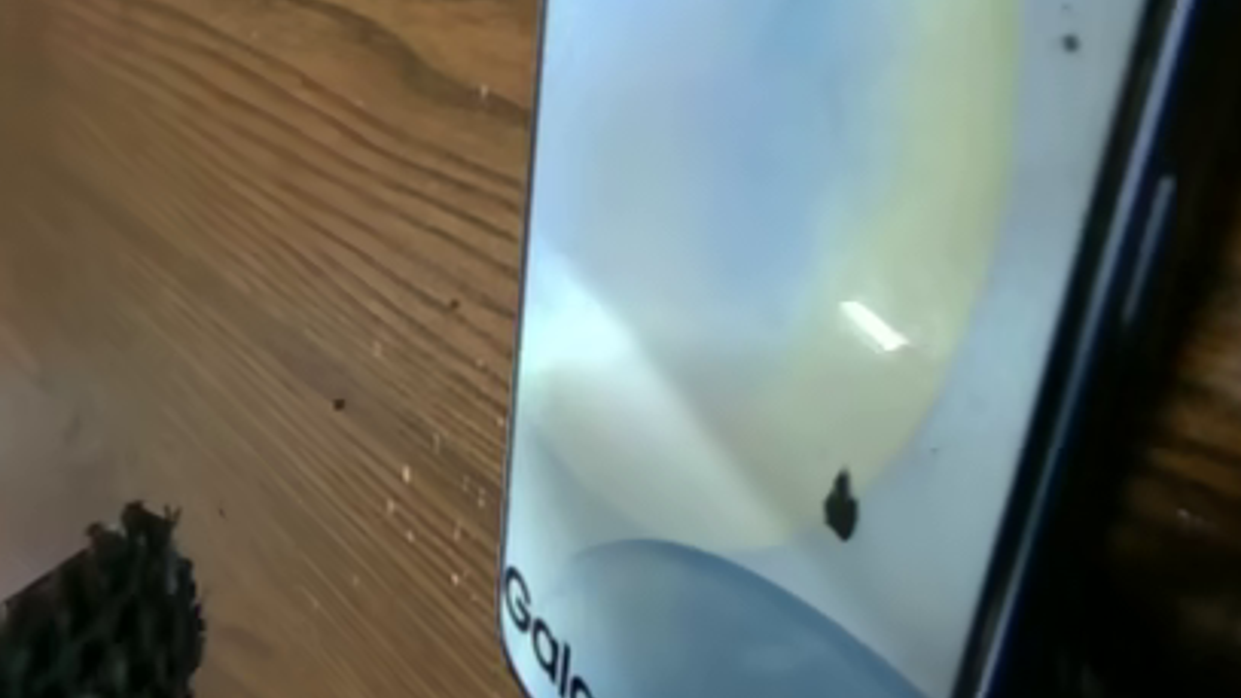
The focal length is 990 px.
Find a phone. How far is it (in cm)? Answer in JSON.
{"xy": [840, 126], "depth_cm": 8.5}
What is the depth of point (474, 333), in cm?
15.1
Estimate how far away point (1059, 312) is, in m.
0.074
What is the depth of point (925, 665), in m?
0.085
